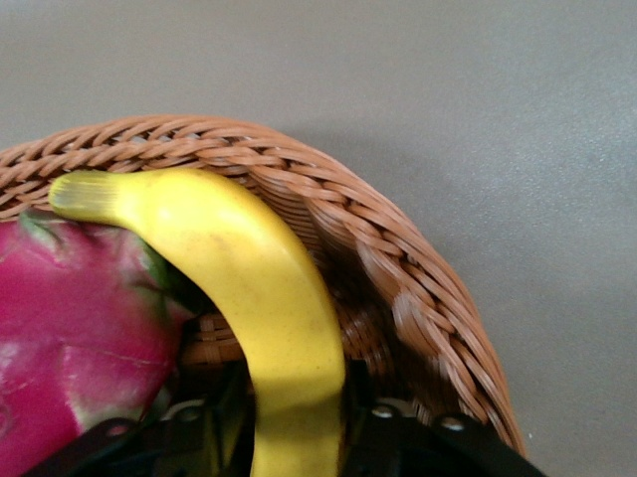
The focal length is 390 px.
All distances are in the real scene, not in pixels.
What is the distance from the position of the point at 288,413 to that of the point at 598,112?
17.6cm

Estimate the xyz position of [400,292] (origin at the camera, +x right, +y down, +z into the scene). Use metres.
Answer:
(0.025, 0.017, 0.123)

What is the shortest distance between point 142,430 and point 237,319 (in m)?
0.04

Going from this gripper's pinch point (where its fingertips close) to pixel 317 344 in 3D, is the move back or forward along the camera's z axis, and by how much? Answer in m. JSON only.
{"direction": "back", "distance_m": 0.032}

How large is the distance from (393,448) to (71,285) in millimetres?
113

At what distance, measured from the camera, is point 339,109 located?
0.19 meters

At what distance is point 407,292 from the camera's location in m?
0.12

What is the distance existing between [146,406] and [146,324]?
32 mm

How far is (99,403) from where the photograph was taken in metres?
0.12

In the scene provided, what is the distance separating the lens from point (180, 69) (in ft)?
0.69

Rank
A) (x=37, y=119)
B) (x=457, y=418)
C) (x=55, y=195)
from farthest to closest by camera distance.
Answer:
(x=37, y=119) > (x=55, y=195) > (x=457, y=418)

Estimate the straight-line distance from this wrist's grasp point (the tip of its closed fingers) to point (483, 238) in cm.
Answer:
10.5

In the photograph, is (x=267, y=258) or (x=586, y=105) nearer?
(x=267, y=258)

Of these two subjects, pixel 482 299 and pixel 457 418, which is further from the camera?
pixel 482 299

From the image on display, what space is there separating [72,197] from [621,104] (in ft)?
0.71

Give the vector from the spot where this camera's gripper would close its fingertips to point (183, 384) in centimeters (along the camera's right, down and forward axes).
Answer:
(-5.9, 1.4, 3.2)

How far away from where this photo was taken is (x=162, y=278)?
14.4cm

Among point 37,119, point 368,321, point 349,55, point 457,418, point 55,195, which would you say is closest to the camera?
point 457,418

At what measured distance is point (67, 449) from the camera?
0.10 metres

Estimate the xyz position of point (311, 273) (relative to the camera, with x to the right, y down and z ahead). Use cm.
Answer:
(-0.3, 1.1, 13.0)

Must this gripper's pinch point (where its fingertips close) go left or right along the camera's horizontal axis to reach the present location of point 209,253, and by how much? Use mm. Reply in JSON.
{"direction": "left", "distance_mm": 25}

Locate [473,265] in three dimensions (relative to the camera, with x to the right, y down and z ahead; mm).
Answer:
(70, 12, 176)

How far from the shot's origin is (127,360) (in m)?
0.13

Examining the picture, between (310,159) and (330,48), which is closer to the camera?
(310,159)

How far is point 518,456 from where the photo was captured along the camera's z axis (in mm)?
94

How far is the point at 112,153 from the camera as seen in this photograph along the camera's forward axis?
142 millimetres

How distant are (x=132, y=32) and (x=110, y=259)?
0.509ft
